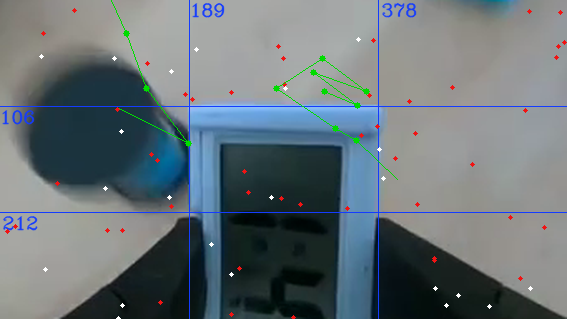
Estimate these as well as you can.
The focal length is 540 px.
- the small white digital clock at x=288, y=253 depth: 0.101 m
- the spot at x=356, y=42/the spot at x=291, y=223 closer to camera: the spot at x=291, y=223
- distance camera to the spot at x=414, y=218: 0.259 m
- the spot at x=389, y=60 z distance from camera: 0.265 m
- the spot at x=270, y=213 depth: 0.101 m
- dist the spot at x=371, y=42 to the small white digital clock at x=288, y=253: 0.186 m
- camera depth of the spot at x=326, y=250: 0.101 m
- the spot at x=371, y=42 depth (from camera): 0.266 m
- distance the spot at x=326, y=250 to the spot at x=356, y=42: 0.183 m
